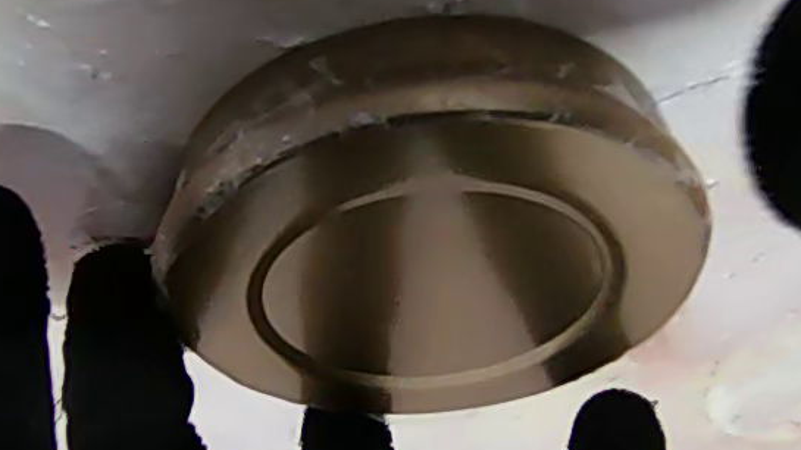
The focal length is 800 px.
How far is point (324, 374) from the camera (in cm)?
13.2
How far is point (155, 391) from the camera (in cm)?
11.1
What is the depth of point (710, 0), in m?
0.109
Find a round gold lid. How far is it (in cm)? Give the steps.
Location: (431, 213)
Opposite edges: (153, 274), (689, 159)
Span in pixels = sqrt((689 - 153)^2 + (274 - 159)^2) = 548 px
True span: about 7.2 cm
Depth = focal length * true span / span in pixels = 800 * 7.2 / 548 = 10.5 cm
